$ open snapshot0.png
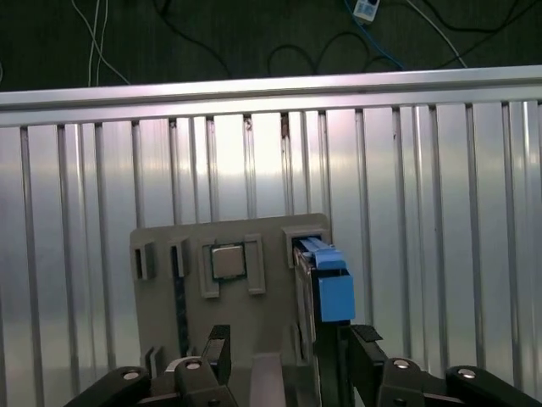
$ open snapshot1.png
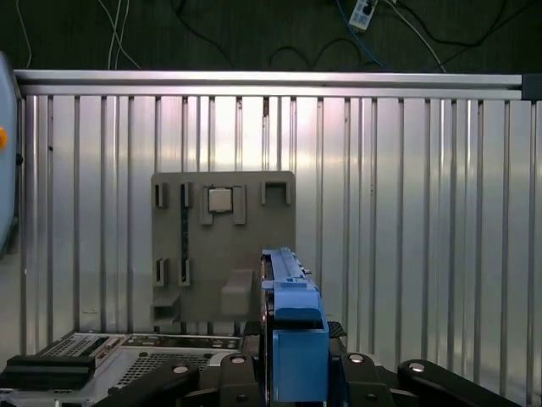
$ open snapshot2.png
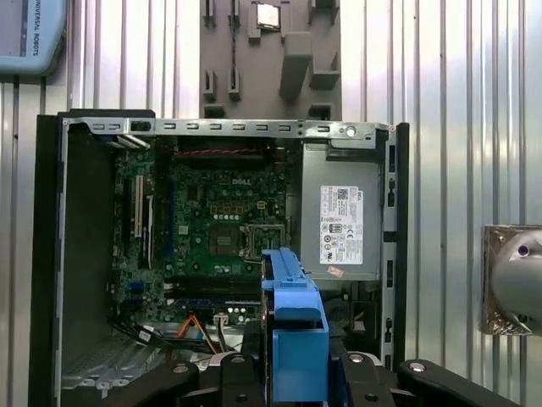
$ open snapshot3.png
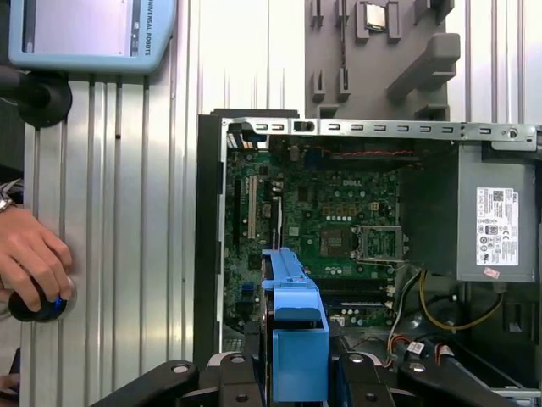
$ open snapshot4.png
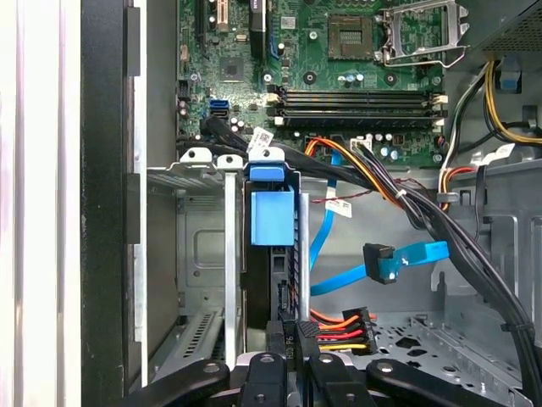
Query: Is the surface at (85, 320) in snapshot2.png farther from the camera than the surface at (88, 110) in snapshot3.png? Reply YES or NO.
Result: NO
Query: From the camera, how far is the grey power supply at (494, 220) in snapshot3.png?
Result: 334 millimeters
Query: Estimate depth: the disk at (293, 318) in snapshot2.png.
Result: 125 millimeters
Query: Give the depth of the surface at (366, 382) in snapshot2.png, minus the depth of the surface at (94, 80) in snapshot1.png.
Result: -395 millimeters
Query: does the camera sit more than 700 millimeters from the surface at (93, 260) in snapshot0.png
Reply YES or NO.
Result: NO
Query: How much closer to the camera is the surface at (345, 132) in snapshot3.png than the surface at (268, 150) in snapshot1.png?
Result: 178 millimeters
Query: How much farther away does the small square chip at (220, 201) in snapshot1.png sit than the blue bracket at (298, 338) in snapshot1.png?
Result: 356 millimeters
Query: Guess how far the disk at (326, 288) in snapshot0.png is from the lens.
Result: 199 millimeters
